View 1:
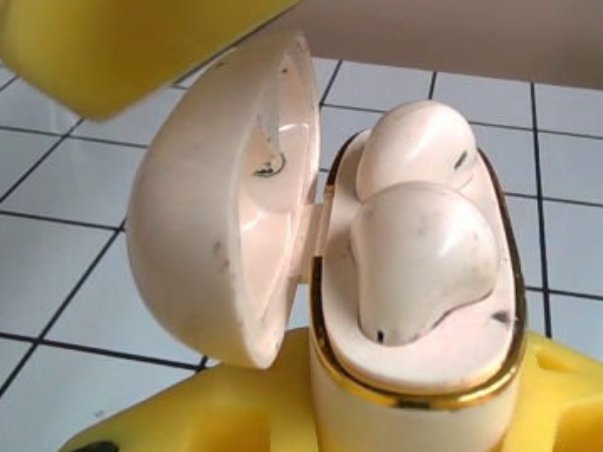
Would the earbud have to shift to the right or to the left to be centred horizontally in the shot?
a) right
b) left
b
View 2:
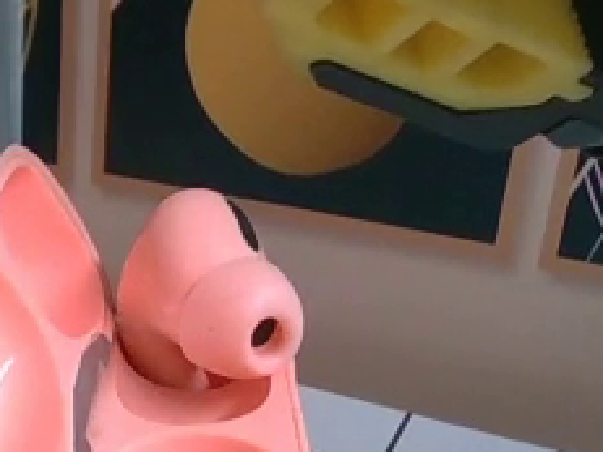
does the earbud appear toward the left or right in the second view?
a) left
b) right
a
